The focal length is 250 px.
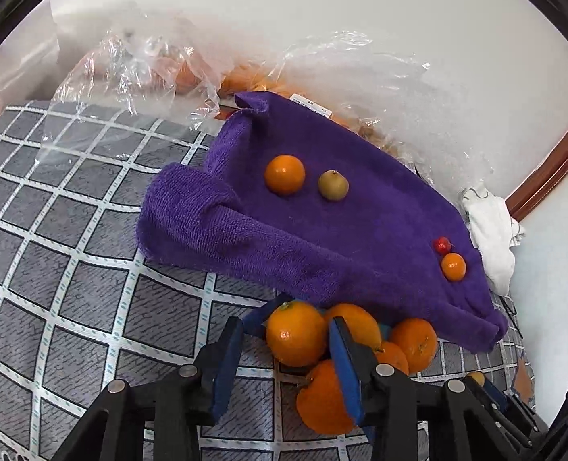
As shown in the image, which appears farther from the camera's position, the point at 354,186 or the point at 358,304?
the point at 354,186

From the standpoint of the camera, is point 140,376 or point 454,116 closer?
point 140,376

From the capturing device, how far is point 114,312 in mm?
93

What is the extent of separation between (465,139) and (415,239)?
260 mm

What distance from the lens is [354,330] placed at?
0.381 ft

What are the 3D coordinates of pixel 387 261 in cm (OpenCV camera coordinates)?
(9.2, 2.6, 20.7)

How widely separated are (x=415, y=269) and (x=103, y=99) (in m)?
0.345

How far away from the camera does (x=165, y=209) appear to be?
0.358ft

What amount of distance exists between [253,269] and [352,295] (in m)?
0.062

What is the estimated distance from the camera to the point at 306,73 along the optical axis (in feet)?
0.979

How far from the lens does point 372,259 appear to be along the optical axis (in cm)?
19.8

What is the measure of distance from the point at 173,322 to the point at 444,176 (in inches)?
18.97

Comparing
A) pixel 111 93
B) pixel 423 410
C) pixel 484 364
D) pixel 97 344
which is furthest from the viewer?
pixel 484 364

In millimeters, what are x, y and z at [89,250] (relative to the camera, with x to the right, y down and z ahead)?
(-109, 7, 108)

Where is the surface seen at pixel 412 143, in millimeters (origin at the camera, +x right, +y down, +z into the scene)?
(207, -148, 348)

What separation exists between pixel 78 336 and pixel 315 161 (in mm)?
250

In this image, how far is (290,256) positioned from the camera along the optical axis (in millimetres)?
128

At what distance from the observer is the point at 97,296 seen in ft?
0.312

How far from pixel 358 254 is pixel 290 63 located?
27.3 cm

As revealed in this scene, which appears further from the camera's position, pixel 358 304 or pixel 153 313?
pixel 358 304

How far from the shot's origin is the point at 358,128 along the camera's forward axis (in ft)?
1.102

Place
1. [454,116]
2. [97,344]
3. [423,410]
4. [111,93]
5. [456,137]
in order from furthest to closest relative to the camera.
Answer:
[454,116], [456,137], [111,93], [97,344], [423,410]

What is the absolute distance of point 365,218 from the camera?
23.1 centimetres
